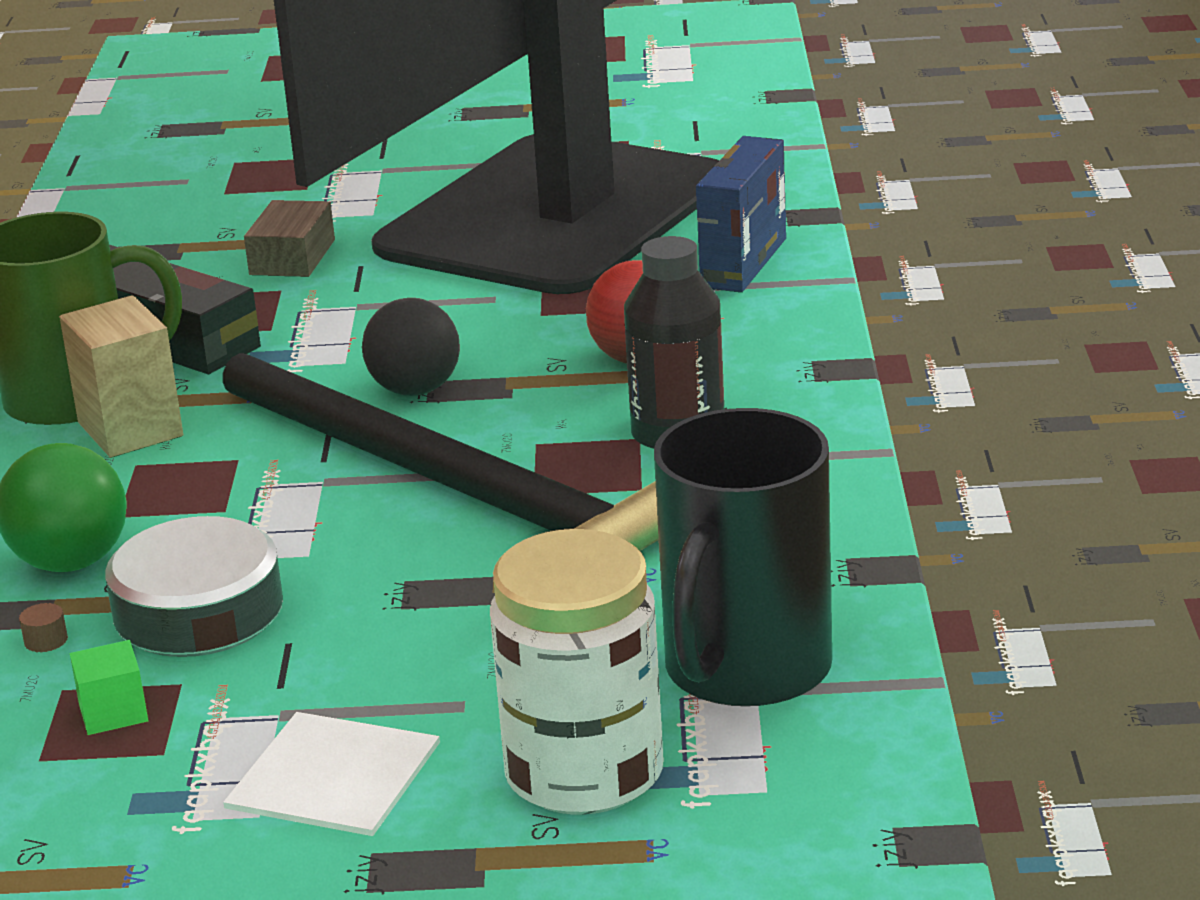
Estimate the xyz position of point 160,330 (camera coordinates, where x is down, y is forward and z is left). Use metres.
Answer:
(-0.067, 1.409, 0.245)

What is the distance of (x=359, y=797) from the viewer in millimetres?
1122

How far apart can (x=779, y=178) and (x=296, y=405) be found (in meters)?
0.366

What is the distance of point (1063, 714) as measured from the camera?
87.50 inches

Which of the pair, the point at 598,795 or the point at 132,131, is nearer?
the point at 598,795

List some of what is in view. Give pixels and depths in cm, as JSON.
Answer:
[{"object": "mug", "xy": [54, 296], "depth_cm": 142.9}]

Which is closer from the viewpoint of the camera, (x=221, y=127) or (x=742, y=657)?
(x=742, y=657)

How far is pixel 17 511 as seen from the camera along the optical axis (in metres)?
1.280

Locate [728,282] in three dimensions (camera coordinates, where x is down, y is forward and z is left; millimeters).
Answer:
(-104, 1569, -80)

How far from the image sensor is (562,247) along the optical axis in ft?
5.321

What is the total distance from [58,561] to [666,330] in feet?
1.121

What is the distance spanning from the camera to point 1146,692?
2245 mm

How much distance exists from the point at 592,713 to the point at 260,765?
17.0 cm

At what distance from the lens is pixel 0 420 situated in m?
1.475

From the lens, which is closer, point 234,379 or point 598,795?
point 598,795

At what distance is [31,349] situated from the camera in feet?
4.736

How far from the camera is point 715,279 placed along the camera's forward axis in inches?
61.88

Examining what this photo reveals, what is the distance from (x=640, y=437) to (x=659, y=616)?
0.180 meters
